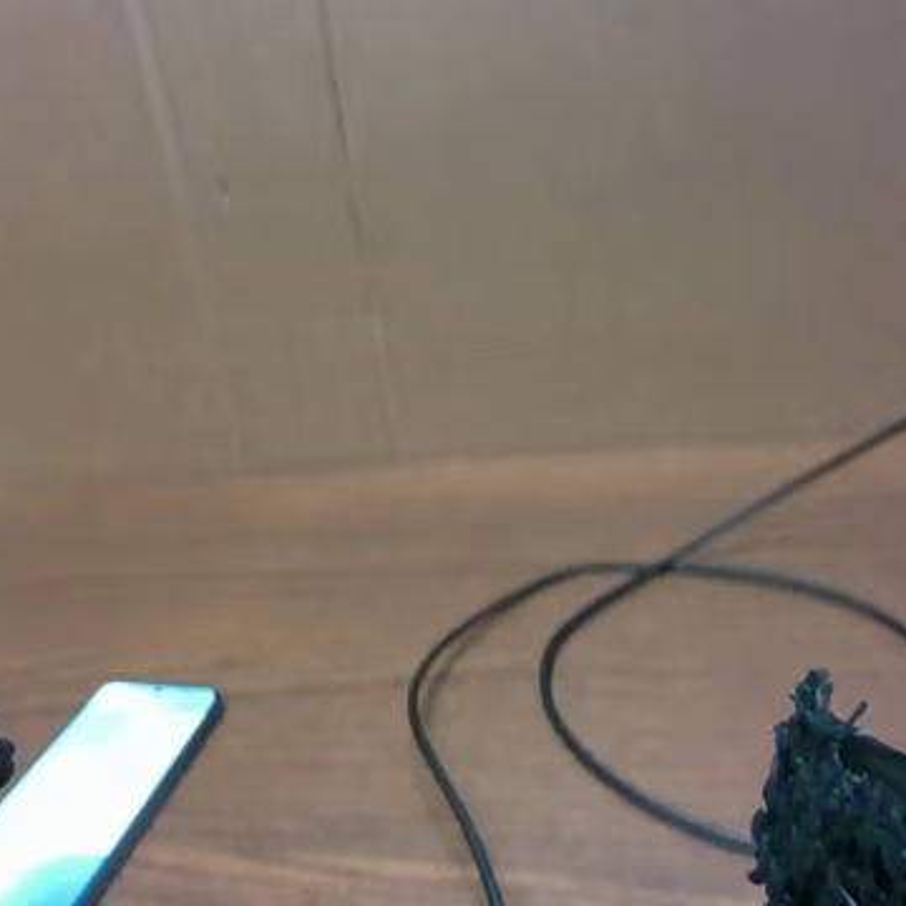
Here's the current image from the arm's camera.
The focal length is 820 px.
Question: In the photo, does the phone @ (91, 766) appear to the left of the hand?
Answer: Yes.

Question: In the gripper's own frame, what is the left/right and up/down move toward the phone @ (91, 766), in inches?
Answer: 5.5 inches to the left, 8.9 inches down.

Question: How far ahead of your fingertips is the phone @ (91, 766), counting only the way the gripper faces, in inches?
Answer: About 8.5 inches.

